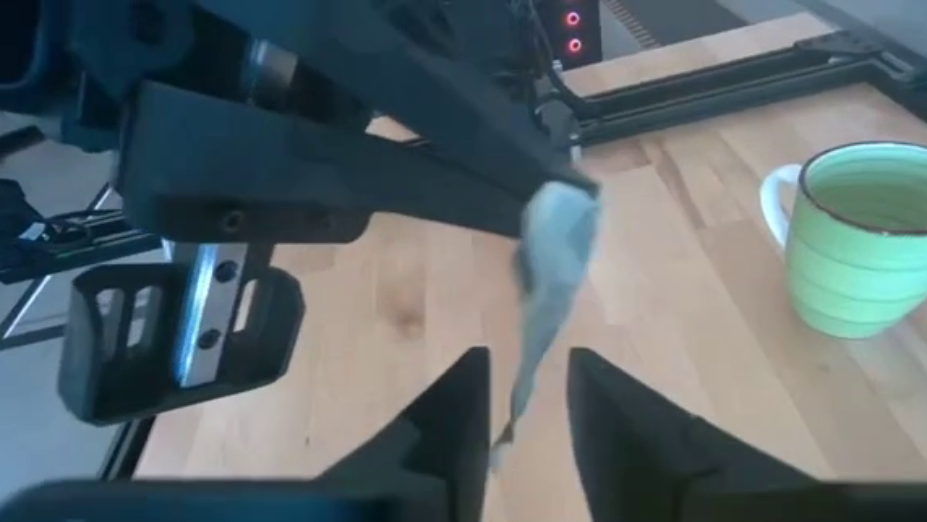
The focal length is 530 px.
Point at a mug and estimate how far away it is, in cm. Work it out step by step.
Pixel: (893, 201)
Opposite edges: (857, 145), (912, 308)
Size in the image = sqrt((912 - 857)**2 + (308 - 145)**2) = 172 px
Real size ~ 10.4 cm
Distance = focal length * real size / size in the image = 530 * 10.4 / 172 = 32.0 cm
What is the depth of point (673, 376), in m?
0.36
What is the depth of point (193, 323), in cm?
14.4
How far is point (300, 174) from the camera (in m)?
0.10
